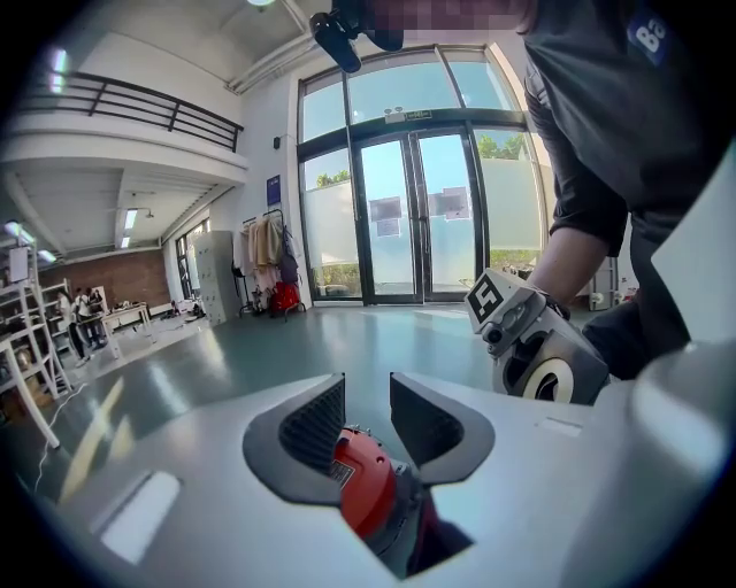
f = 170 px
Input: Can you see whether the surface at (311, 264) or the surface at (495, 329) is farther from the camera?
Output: The surface at (311, 264).
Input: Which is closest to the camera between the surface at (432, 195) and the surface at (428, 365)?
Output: The surface at (428, 365).
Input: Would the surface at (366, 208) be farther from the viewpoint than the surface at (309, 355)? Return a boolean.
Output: True
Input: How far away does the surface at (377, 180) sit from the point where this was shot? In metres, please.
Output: 2.20 meters.
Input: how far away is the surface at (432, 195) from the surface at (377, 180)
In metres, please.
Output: 0.79 meters.
